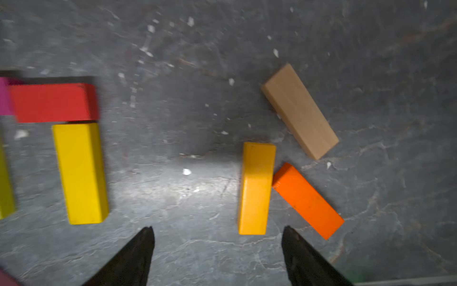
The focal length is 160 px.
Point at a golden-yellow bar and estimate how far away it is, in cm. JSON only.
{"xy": [256, 188], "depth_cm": 16.4}
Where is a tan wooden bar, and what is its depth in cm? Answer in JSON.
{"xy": [299, 111], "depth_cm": 15.5}
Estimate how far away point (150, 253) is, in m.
0.090
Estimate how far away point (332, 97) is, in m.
0.170
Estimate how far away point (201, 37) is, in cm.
15.0
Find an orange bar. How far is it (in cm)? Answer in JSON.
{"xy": [307, 200], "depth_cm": 17.2}
